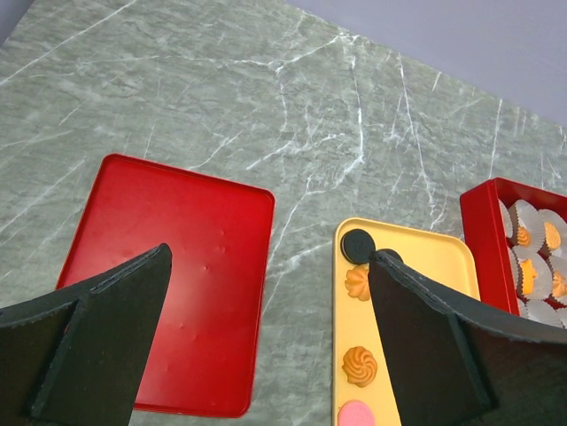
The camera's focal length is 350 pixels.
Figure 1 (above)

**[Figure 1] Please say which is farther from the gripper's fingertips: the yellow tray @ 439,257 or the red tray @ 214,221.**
The yellow tray.

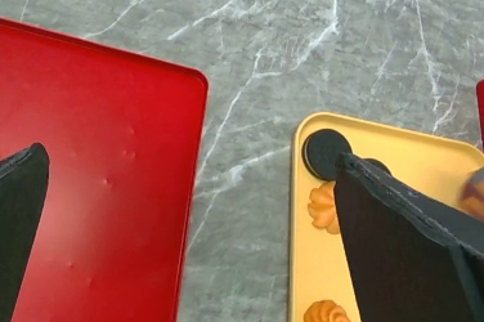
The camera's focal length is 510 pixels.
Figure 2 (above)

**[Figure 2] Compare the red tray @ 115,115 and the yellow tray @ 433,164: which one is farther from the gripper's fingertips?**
The yellow tray.

